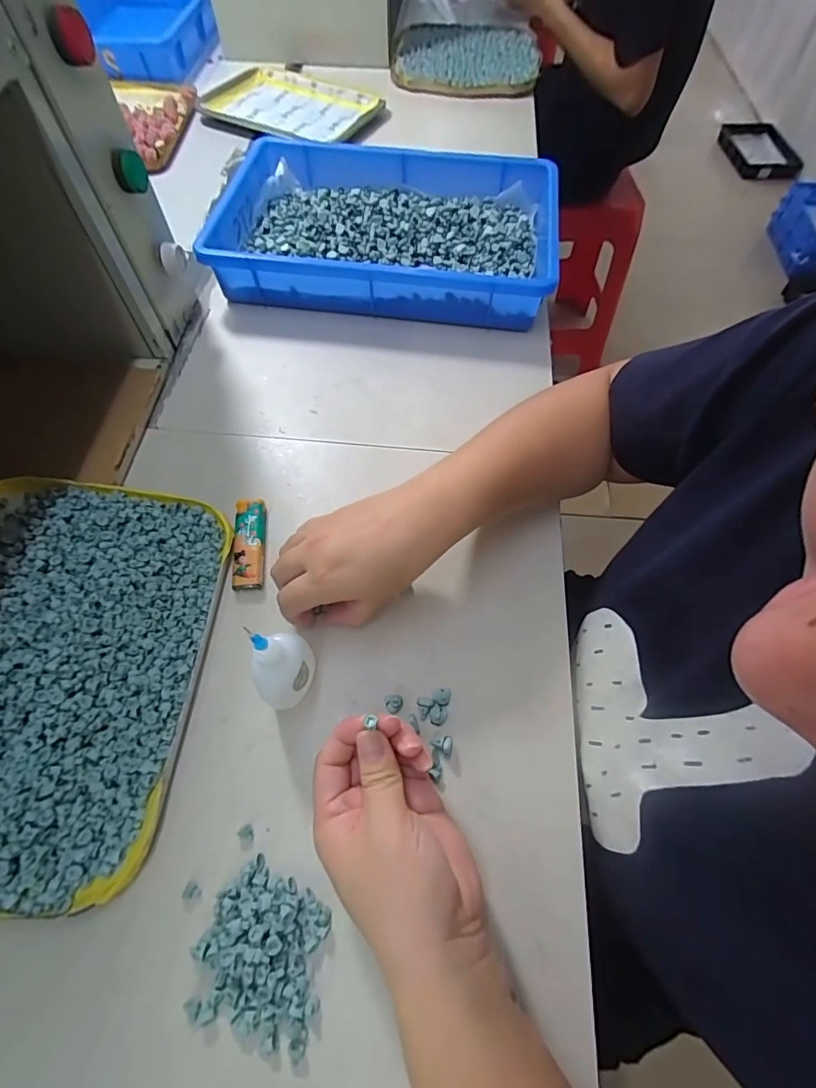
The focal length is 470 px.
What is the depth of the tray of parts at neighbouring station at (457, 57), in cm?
81.1
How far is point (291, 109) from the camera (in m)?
0.713
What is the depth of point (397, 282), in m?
0.500
